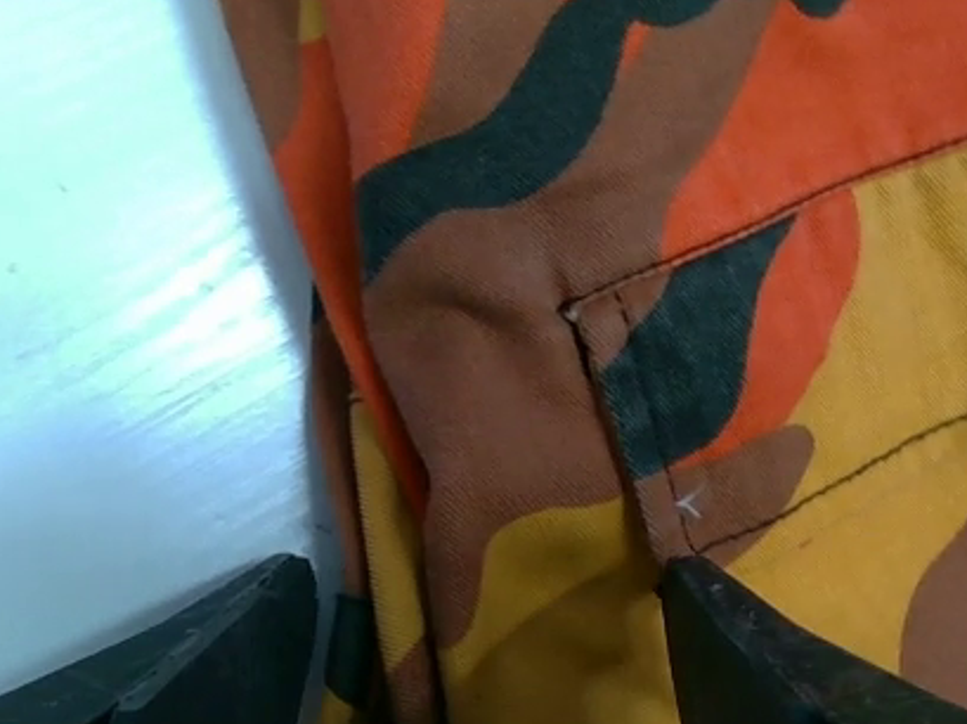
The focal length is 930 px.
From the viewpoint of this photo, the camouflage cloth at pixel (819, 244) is 14.6 centimetres away.
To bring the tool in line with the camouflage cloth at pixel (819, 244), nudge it right.
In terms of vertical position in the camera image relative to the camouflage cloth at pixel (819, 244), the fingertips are further down.
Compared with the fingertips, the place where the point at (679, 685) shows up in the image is lower.
